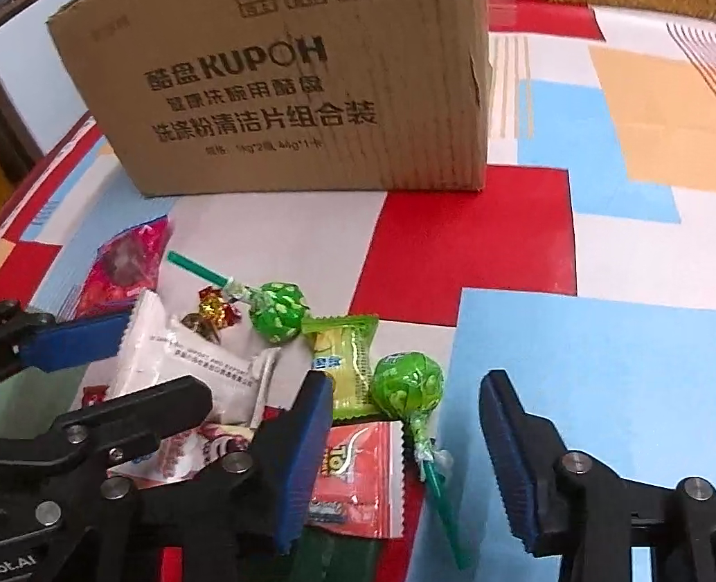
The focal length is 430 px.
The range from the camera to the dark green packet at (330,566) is 0.116 m.
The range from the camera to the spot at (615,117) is 0.224 m.
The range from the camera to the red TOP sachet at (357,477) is 0.127 m.
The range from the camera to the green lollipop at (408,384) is 0.134 m.
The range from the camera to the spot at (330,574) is 0.115 m.
